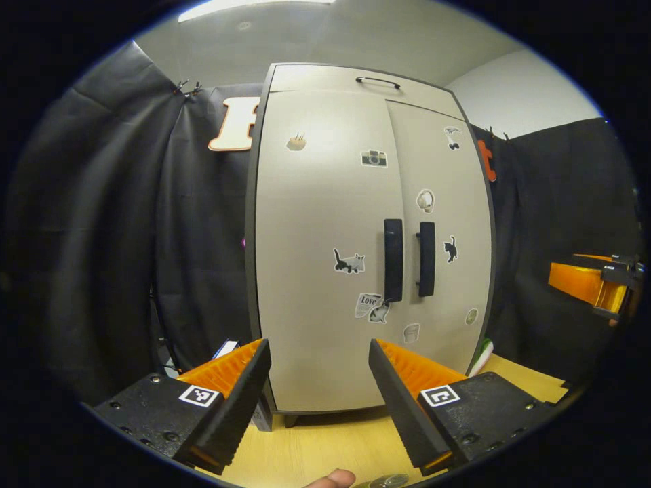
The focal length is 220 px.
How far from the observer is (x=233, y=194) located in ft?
2.289

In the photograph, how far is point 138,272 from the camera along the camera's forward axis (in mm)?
474

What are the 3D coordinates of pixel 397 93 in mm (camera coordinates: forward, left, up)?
(395, -181, 427)

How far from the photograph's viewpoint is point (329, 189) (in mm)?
349

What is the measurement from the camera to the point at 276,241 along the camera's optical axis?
1.117ft

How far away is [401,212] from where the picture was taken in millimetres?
366

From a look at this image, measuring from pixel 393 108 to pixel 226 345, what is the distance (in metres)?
0.821

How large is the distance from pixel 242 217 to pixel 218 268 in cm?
22.1

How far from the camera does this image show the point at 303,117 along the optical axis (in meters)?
0.354

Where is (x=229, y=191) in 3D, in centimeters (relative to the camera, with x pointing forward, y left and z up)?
(69.5, 33.9, 21.3)

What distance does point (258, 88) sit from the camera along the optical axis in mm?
687

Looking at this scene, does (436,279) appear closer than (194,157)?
Yes

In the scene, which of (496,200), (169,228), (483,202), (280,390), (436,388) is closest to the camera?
(436,388)

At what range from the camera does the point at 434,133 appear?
15.37 inches

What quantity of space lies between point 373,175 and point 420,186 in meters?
0.101

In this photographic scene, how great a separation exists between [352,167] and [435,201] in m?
0.180

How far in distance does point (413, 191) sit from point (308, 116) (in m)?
0.262

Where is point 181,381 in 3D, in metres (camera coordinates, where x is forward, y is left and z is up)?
(0.060, 0.063, -0.069)

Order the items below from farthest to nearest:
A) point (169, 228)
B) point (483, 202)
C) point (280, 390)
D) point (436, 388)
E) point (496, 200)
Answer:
point (496, 200) → point (169, 228) → point (483, 202) → point (280, 390) → point (436, 388)

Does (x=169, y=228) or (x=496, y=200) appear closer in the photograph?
(x=169, y=228)

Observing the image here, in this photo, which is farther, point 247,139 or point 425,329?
point 247,139

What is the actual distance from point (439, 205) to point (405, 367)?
1.248 feet

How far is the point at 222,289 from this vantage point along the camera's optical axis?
2.271ft
